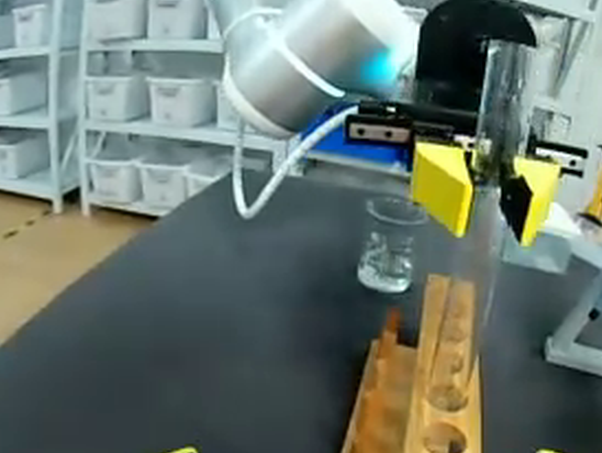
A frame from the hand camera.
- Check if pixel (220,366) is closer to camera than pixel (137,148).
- Yes.
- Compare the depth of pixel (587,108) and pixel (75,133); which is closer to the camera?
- Pixel (587,108).
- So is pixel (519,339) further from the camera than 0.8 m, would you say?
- No.
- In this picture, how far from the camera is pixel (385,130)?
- 0.246 m.
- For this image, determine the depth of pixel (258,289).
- 0.456 m.
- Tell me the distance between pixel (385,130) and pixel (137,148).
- 2.513 m.
